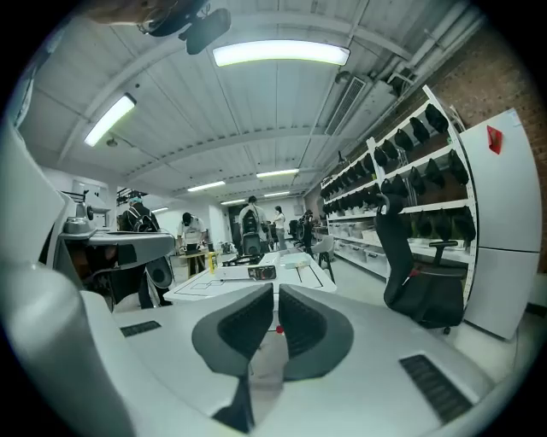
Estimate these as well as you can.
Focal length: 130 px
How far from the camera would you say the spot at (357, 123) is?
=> Around 1799 mm.
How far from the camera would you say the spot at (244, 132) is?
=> Around 2346 mm.
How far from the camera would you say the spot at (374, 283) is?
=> Around 1532 mm.
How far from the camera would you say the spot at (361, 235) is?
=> Around 2005 mm.
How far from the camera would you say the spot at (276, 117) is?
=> Around 2034 mm.
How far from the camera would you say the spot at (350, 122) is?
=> Around 1800 mm.
